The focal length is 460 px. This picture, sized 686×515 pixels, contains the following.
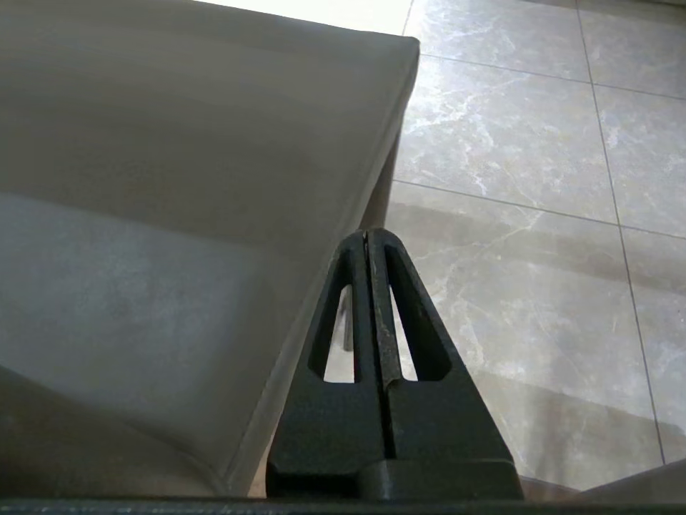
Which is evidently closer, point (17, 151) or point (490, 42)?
point (17, 151)

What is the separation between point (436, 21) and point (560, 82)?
0.502m

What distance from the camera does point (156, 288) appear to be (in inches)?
8.42

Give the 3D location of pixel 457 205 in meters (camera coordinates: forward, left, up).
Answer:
(1.093, -0.270, 0.123)

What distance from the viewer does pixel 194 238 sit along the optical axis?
23.1 centimetres

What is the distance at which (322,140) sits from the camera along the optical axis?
287 mm

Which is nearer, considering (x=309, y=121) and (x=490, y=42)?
(x=309, y=121)

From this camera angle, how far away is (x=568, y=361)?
86.2cm

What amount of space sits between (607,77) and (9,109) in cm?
166.4

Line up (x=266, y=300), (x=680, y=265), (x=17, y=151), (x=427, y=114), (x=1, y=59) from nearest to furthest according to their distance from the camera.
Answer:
(x=266, y=300) → (x=17, y=151) → (x=1, y=59) → (x=680, y=265) → (x=427, y=114)

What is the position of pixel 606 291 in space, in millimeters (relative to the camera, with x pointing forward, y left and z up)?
(968, -548, -71)

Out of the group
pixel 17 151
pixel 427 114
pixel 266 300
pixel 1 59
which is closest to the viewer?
pixel 266 300

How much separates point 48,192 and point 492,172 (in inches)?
42.94

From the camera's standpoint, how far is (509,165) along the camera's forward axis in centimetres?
119.6

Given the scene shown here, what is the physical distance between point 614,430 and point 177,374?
0.838m

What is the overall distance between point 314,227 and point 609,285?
93.9 centimetres

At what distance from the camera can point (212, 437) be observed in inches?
6.87

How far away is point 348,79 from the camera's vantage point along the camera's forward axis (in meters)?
0.341

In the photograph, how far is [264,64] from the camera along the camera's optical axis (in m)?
0.347

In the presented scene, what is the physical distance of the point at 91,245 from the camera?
22.8cm

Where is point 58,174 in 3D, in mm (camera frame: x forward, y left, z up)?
(255, 161, 47)

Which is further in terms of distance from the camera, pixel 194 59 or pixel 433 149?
pixel 433 149

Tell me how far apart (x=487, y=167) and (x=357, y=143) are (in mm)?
977
